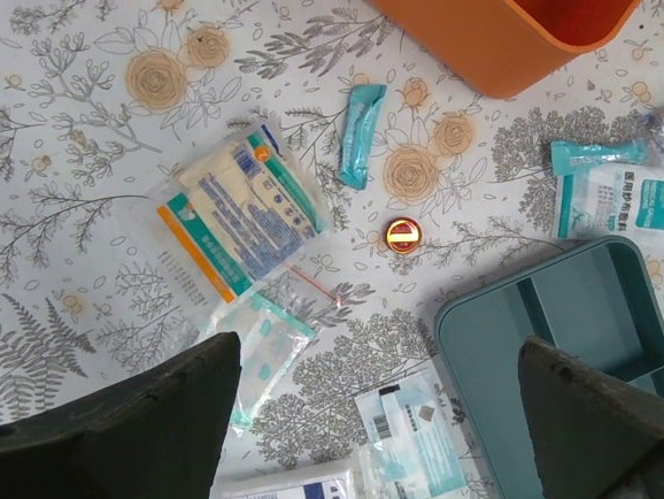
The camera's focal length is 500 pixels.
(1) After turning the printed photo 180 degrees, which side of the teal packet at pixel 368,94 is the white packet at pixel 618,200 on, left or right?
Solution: left
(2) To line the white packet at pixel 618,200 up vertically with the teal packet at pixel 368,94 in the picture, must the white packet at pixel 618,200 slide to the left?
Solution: yes
